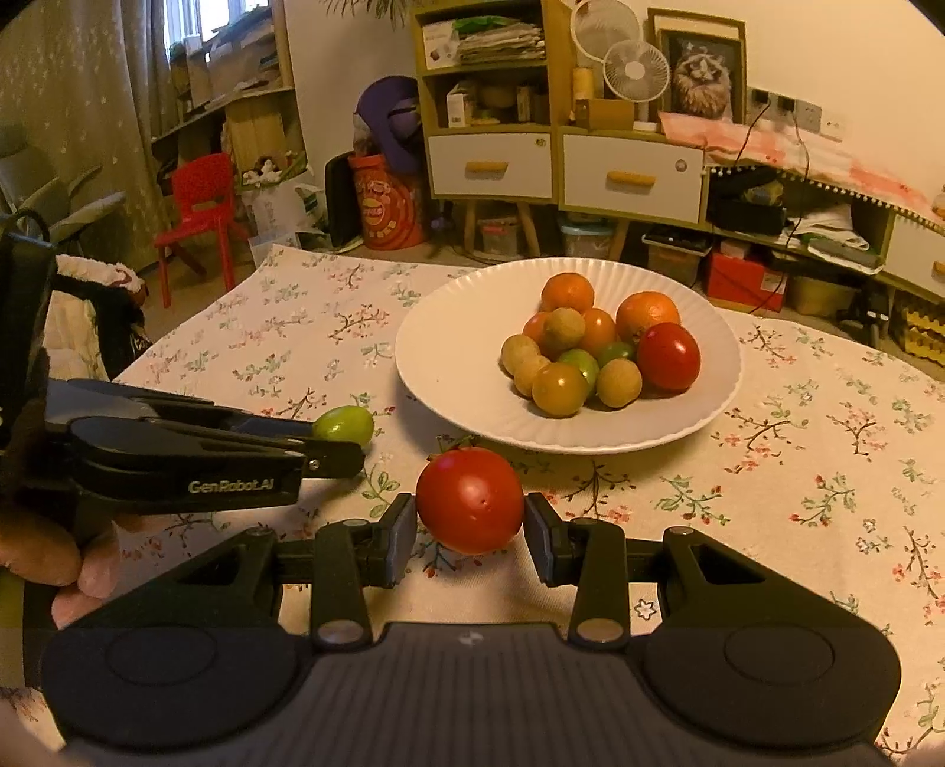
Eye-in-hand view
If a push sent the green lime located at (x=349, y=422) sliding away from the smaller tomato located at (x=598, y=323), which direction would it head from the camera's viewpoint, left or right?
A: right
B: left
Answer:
B
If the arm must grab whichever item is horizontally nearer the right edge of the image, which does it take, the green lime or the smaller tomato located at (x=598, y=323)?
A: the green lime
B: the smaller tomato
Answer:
B
